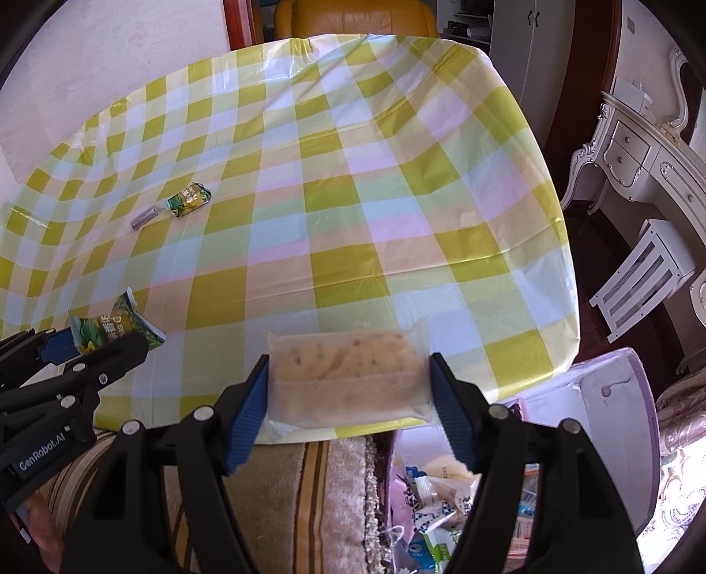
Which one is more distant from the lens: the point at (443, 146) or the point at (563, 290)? the point at (443, 146)
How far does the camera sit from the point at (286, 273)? 22.0cm
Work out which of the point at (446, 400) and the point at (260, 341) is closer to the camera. the point at (446, 400)
